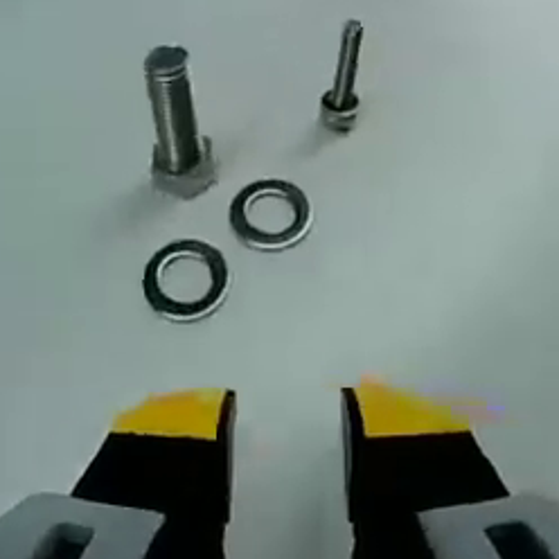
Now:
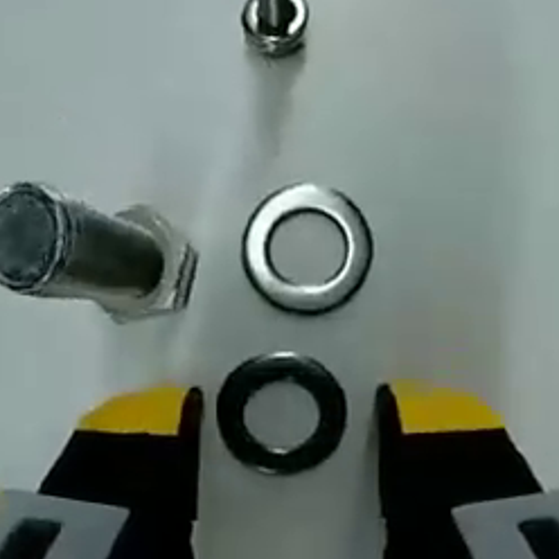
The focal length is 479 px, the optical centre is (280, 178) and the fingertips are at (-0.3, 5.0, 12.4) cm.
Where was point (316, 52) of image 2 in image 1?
[354, 139]
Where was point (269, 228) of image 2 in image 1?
[260, 192]
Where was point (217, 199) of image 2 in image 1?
[248, 165]
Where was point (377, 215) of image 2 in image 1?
[327, 224]
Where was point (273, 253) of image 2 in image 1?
[255, 205]
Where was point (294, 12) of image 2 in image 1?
[354, 104]
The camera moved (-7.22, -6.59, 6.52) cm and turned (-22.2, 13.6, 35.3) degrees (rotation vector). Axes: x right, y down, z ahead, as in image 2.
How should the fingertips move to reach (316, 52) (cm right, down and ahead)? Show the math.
In image 1: (354, 139)
Lens distortion: small
Without the rotation = (354, 139) rotated by (22.2, -13.6, -35.3) degrees = (146, -58)
Parallax in x = 146 - 316 = -170 px
Pixels from centre = 146 - 280 = -134 px
Depth = (focal length * move right - pixels from centre * move ahead) / parallax = (479 * (-7.22) - (-134) * 6.52) / (-170) = (-3458.38 - (-873.68)) / (-170) = -2584.7 / (-170) = 15.2 cm
Right of the camera = (x - centre x) * depth / focal length = (316 - 280) * 15.2 / 479 = 1.1 cm
Down from the camera = (y - centre y) * depth / focal length = (52 - 178) * 15.2 / 479 = -4.0 cm
Offset = (right, down, depth) - fingertips = (1.1, -4.0, 15.2) - (-0.3, 5.0, 12.4) = (1.4, -9.0, 2.8) cm
If I closed now, would that point be between the fingertips? no
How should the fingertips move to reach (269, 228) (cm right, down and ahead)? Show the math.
In image 1: (260, 192)
Lens distortion: small
Without the rotation = (260, 192) rotated by (22.2, -13.6, -35.3) degrees = (98, 55)
Parallax in y = 55 - 228 = -173 px
Pixels from centre = 55 - 178 = -123 px
Depth = (focal length * move down - pixels from centre * move ahead) / parallax = (479 * (-6.59) - (-123) * 6.52) / (-173) = (-3156.61 - (-801.96)) / (-173) = -2354.65 / (-173) = 13.6 cm
Right of the camera = (x - centre x) * depth / focal length = (269 - 280) * 13.6 / 479 = -0.3 cm
Down from the camera = (y - centre y) * depth / focal length = (228 - 178) * 13.6 / 479 = 1.4 cm
Offset = (right, down, depth) - fingertips = (-0.3, 1.4, 13.6) - (-0.3, 5.0, 12.4) = (0.0, -3.6, 1.2) cm
If I closed now, would that point be between the fingertips? no
